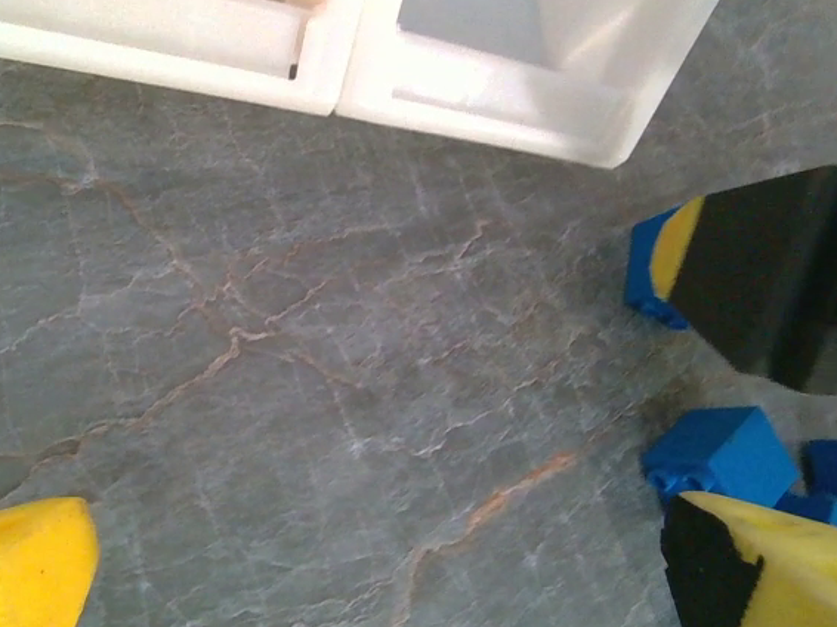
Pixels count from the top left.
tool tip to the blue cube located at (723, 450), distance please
17.9 cm.

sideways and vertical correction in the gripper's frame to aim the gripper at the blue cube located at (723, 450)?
13.0 cm right / 6.8 cm down.

